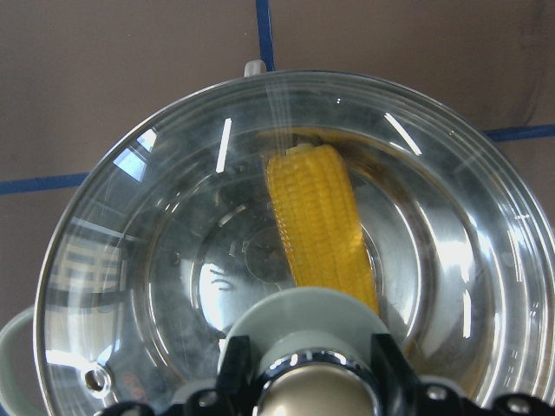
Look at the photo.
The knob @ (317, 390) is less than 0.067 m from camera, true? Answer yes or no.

no

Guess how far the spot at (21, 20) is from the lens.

I'd estimate 0.293 m.

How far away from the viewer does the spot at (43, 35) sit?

It's 0.296 m away.

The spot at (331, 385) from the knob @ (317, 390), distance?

Best guess: 0.005 m.

